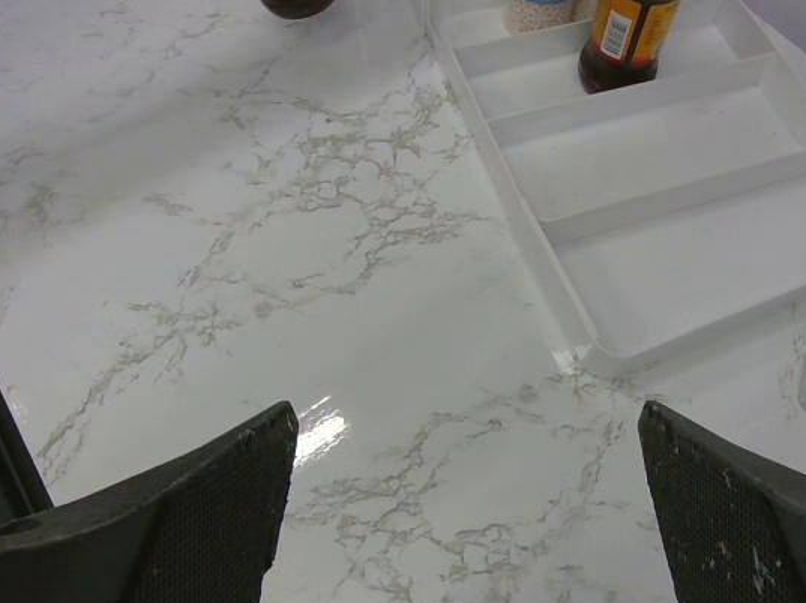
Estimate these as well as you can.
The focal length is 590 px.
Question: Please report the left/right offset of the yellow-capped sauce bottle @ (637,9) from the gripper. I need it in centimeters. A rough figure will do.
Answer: 12 cm to the right

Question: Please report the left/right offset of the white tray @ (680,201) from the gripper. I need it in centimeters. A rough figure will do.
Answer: 16 cm to the right

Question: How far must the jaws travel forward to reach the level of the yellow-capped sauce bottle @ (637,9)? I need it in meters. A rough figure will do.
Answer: 0.37 m

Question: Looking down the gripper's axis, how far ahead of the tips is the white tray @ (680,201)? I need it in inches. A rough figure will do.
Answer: 11 in

